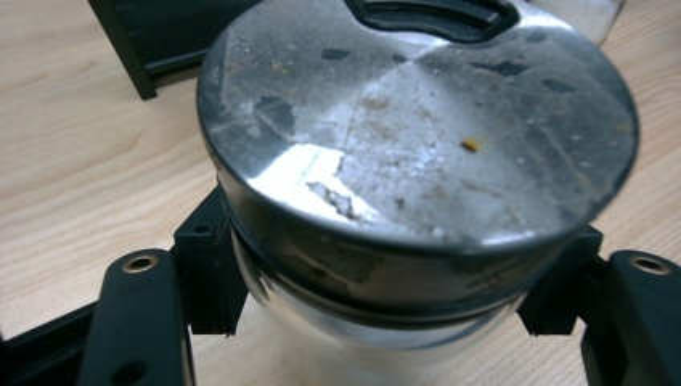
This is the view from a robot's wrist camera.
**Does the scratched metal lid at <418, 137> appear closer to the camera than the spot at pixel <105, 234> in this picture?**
Yep.

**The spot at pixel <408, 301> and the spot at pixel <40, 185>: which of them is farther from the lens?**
The farther one is the spot at pixel <40, 185>.

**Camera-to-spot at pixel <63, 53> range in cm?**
The depth is 24.7 cm.

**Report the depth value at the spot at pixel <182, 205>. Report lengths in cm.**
I'd say 16.8 cm.

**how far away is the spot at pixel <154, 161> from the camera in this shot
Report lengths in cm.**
The camera is 18.5 cm from the spot at pixel <154, 161>.

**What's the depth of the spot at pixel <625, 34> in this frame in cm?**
It's 28.9 cm away.

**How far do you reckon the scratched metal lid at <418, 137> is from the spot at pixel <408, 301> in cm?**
It's about 2.6 cm.

